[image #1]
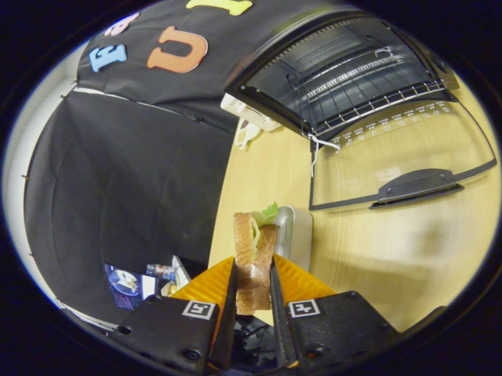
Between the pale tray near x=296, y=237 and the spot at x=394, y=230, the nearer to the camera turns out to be the spot at x=394, y=230.
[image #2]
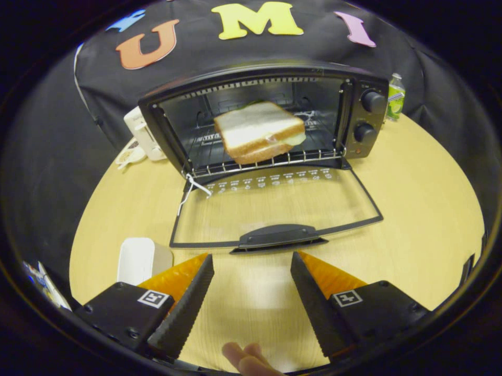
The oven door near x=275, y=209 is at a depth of 233 millimeters.
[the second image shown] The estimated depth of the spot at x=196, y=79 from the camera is 136 millimeters.
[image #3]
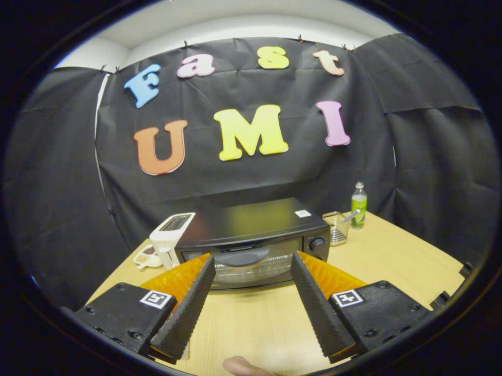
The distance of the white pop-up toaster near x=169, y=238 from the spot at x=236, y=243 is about 216 millimeters.
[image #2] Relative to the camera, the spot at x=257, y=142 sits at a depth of 211 millimeters.
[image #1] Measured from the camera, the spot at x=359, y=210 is 181 millimeters away.
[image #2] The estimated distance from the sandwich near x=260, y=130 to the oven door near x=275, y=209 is 124 millimeters.
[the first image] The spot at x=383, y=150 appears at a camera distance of 170 millimeters.
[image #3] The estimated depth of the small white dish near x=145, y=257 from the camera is 468 millimeters.
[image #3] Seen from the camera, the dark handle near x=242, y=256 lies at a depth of 278 millimeters.
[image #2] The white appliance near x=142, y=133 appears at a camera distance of 281 millimeters.
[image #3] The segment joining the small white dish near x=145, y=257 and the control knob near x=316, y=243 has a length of 545 millimeters.
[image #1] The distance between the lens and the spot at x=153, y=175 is 775 millimeters.
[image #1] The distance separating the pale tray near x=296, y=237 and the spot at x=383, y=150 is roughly 176 millimeters.
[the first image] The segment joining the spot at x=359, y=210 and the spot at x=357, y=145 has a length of 108 millimeters.
